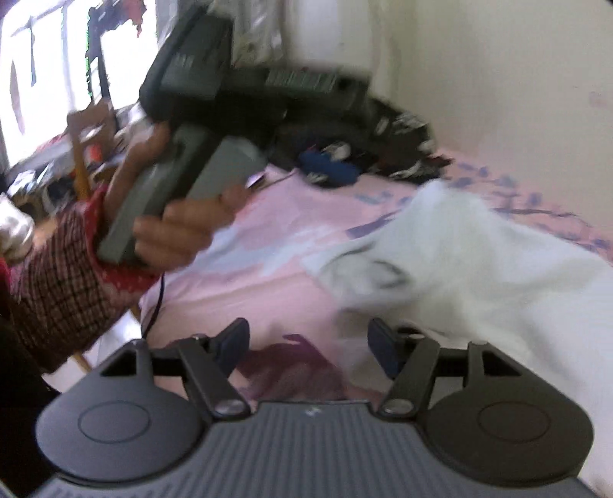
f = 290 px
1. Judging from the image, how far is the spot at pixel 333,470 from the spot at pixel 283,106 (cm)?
around 16.5 cm
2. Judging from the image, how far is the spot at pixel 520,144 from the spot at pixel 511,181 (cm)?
around 7.6 cm
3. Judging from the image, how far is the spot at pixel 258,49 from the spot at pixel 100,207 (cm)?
around 101.5 cm
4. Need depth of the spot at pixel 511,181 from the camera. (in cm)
around 44.4 cm
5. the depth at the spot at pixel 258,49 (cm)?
around 85.3 cm
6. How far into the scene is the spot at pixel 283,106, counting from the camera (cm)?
around 14.7 cm
